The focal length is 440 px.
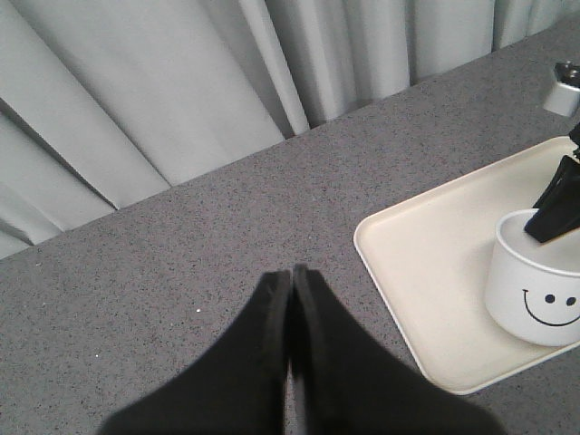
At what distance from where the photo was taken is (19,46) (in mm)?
474

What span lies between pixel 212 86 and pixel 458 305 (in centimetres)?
39.6

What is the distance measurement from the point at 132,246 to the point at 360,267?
325 mm

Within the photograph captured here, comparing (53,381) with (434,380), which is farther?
(53,381)

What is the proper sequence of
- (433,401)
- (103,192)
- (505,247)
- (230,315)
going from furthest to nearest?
(103,192)
(230,315)
(505,247)
(433,401)

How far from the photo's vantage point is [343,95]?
705 millimetres

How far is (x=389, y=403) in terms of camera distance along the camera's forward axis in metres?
0.061

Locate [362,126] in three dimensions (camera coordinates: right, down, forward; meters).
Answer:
(0.107, -0.106, 0.665)

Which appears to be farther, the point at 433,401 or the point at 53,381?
the point at 53,381

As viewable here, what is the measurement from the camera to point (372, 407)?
61 mm

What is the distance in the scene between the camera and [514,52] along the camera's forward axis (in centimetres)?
67.8

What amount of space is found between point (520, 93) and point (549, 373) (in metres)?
0.384

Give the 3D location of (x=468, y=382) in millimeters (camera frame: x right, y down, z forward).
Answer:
(164, 171, 413)

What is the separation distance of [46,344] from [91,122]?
28.5 centimetres

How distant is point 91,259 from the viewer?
2.084 feet

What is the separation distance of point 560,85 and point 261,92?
0.399m

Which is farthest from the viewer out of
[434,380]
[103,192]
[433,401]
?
[103,192]

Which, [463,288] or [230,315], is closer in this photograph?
[463,288]

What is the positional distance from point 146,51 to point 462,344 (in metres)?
0.475

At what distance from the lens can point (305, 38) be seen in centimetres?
61.0

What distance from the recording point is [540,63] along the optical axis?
2.125 ft

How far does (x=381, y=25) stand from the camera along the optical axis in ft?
2.006

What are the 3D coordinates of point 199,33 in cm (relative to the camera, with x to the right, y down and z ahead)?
(-10.8, -19.6, 53.3)
